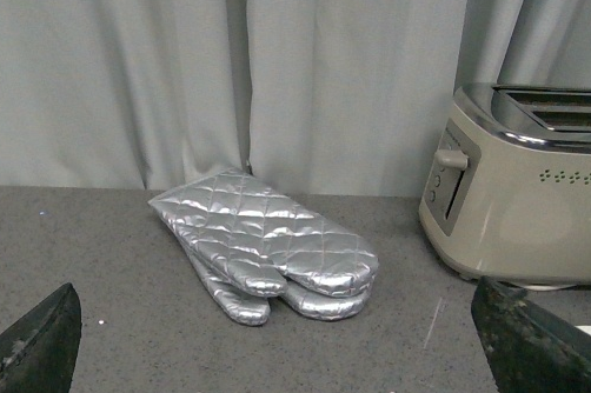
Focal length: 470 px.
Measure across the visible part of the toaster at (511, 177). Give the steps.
Real span ≈ 22.5 cm
Endpoints: (511, 86), (511, 281)
Apparent span = 281 − 86 = 195 px
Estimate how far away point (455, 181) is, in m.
0.509
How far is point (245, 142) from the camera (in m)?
0.658
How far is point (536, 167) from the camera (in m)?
0.435
